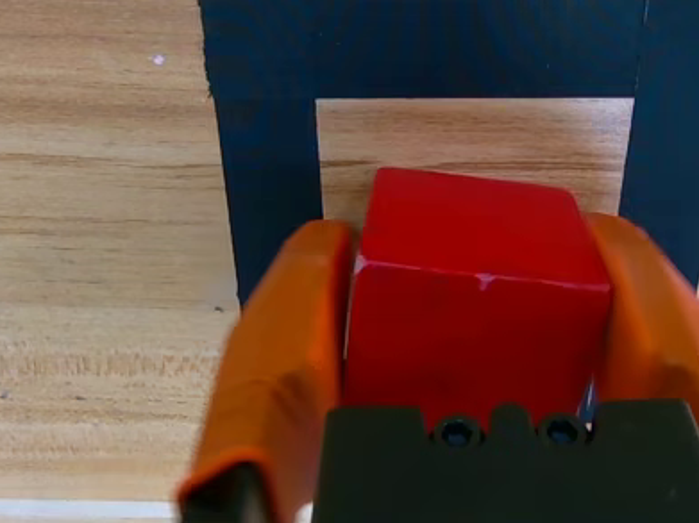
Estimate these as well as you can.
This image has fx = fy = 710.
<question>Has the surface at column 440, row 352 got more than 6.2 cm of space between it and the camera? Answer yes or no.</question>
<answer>Yes</answer>
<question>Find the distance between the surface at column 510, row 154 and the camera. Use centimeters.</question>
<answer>Its depth is about 13.9 cm.</answer>
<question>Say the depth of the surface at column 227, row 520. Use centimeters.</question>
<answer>8.6 cm from the camera.</answer>
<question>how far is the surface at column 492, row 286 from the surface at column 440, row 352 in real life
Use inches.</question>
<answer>Around 0.6 in.</answer>
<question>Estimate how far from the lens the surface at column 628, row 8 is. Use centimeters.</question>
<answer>Roughly 12.2 cm.</answer>
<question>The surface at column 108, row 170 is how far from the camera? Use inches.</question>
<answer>5.9 in or so.</answer>
